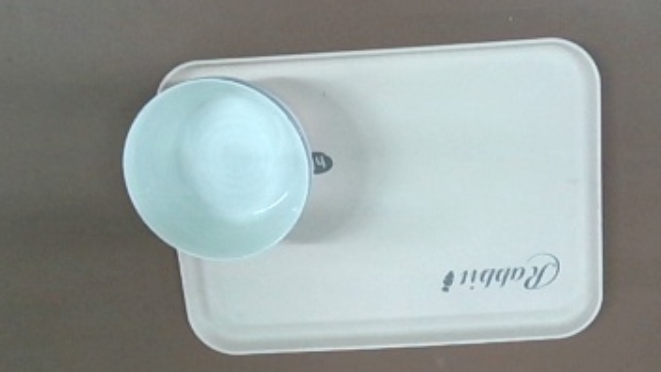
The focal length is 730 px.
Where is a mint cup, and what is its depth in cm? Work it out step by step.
Location: (218, 158)
Edges: (125, 157), (309, 180)
Size in the image = √((309 − 125)² + (180 − 157)²) = 185 px
True size ≈ 11.7 cm
Depth = focal length × true size ÷ size in the image = 730 × 11.7 ÷ 185 = 46.2 cm
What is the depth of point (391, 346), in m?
0.552
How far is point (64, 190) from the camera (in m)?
0.529
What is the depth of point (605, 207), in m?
0.524
